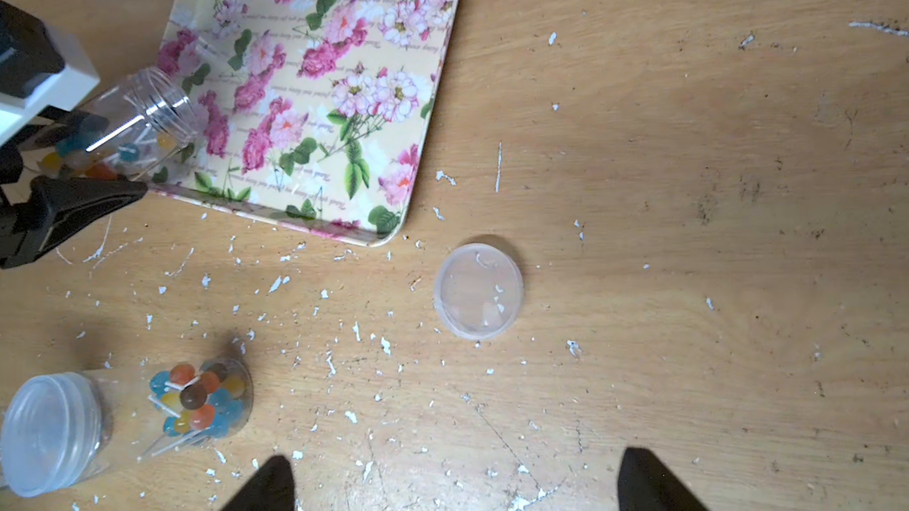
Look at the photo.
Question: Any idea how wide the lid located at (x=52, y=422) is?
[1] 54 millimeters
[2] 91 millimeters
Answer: [1] 54 millimeters

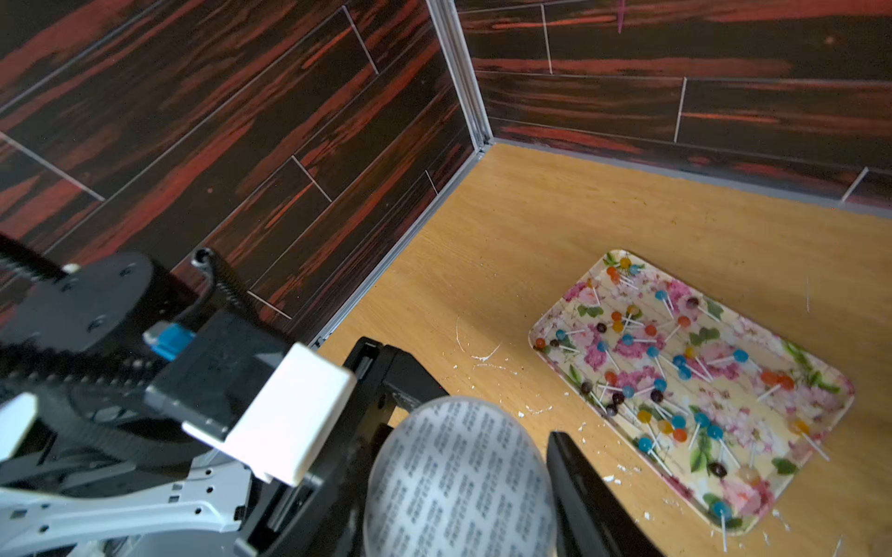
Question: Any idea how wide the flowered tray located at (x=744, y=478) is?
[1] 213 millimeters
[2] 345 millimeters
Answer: [1] 213 millimeters

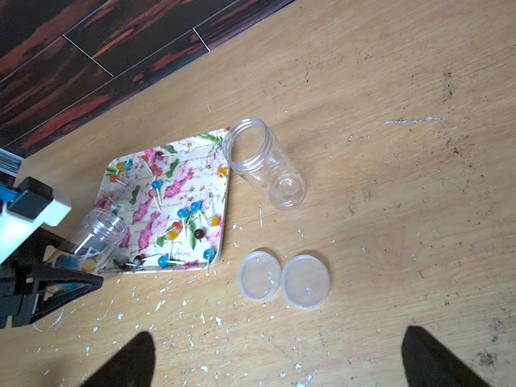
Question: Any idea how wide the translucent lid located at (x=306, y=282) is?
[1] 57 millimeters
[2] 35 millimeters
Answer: [1] 57 millimeters

